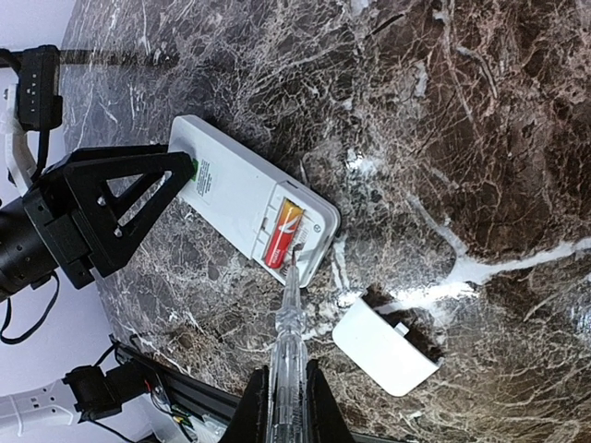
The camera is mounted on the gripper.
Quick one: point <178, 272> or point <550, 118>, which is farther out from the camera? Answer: point <178, 272>
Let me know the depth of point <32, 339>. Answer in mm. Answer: 495 mm
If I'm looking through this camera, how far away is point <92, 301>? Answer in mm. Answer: 600 mm
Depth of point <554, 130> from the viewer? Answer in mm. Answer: 85 mm
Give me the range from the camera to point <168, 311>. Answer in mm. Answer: 330 mm
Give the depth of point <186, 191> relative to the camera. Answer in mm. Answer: 214 mm
